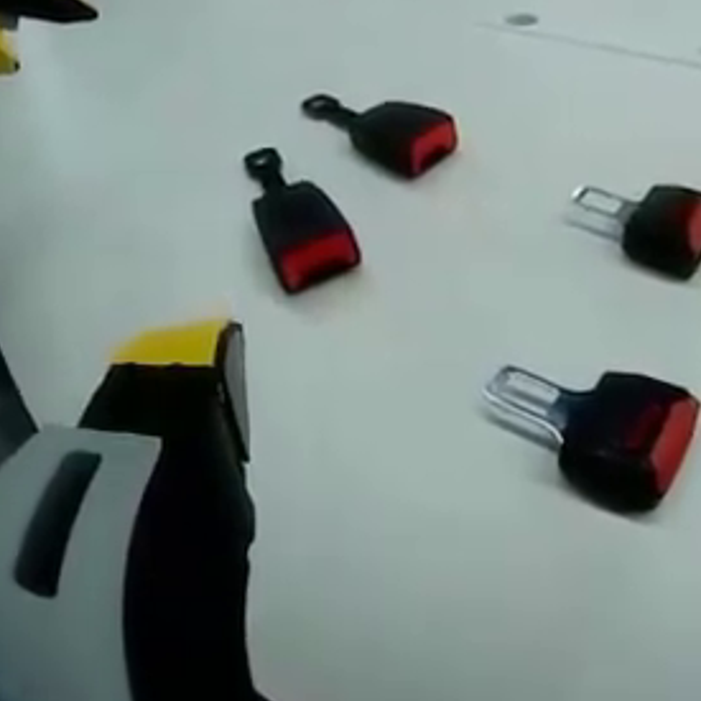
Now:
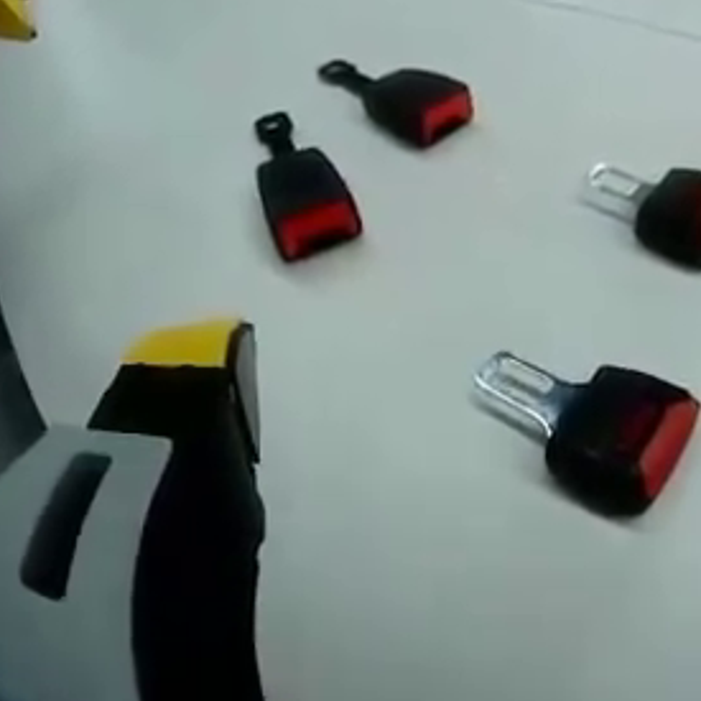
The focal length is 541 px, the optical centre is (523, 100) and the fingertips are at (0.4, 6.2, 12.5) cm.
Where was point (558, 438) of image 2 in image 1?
[569, 443]
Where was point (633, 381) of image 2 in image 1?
[637, 384]
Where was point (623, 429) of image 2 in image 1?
[629, 429]
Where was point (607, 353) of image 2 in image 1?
[609, 360]
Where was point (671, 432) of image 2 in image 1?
[676, 429]
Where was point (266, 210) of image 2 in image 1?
[265, 243]
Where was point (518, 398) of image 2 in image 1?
[527, 409]
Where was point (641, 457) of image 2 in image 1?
[650, 453]
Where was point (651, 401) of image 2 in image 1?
[655, 401]
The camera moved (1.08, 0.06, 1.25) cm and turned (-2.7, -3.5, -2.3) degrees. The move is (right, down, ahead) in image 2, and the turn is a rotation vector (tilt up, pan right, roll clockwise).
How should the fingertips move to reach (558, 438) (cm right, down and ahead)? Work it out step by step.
Same point in image 1: (569, 443)
Lens distortion: large, but it mostly cancels out here
Without the rotation = (569, 443) rotated by (2.7, 3.5, 2.3) degrees = (588, 412)
Disparity in x = 588 − 558 = 30 px
Pixels from centre = 588 − 523 = 65 px
Depth = (focal length × move right − pixels from centre × move ahead) / disparity = (541 × 1.08 − 65 × 1.25) / 30 = (584.28 − 81.25) / 30 = 503.03 / 30 = 16.8 cm
Right of the camera ≈ 1.3 cm
Down from the camera ≈ 12.2 cm
Offset = (right, down, depth) − fingertips = (1.3, 12.2, 16.8) − (0.4, 6.2, 12.5) = (0.9, 6.0, 4.3) cm
Would closing now pinch that exact spot? no
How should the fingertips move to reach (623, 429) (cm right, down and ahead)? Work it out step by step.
Same point in image 1: (629, 429)
Lens distortion: large, but it mostly cancels out here
Without the rotation = (629, 429) rotated by (2.7, 3.5, 2.3) degrees = (648, 404)
Disparity in x = 648 − 623 = 25 px
Pixels from centre = 648 − 523 = 125 px
Depth = (focal length × move right − pixels from centre × move ahead) / disparity = (541 × 1.08 − 125 × 1.25) / 25 = (584.28 − 156.25) / 25 = 428.03 / 25 = 17.1 cm
Right of the camera ≈ 3.7 cm
Down from the camera ≈ 12.2 cm
Offset = (right, down, depth) − fingertips = (3.7, 12.2, 17.1) − (0.4, 6.2, 12.5) = (3.3, 6.0, 4.6) cm
Would closing now pinch that exact spot? no
